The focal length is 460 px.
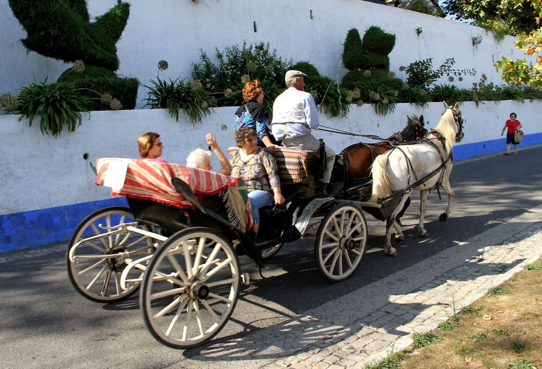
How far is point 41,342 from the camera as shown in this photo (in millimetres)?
3863

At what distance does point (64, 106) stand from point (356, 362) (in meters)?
5.98

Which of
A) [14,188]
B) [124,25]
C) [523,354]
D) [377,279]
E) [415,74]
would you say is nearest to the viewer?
[523,354]

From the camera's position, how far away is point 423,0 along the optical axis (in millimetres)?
21141

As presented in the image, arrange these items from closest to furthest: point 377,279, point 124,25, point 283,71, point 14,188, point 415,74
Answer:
point 377,279, point 14,188, point 124,25, point 283,71, point 415,74

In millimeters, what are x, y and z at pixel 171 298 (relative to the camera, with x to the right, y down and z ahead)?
(-1034, 1188, 4793)

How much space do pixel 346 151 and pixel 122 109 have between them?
14.4 ft

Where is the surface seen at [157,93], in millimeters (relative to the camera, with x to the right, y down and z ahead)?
(-2263, -1825, 9156)

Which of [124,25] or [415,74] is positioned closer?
[124,25]

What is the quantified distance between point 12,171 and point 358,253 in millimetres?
5227

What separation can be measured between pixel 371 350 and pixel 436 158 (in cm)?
394

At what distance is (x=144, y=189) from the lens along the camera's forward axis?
3.73m

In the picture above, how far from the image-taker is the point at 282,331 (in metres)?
3.96

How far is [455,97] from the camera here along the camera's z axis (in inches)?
673

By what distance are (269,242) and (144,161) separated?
167cm

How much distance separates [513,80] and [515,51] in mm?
22320

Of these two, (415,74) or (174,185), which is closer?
(174,185)

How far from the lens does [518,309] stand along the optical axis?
13.3 ft

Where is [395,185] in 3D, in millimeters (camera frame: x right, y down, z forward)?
(1635, 8, 6008)

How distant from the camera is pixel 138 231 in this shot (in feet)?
13.6

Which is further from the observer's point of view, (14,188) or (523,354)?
(14,188)

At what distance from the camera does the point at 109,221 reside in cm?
455

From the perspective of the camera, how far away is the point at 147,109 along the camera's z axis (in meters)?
8.72
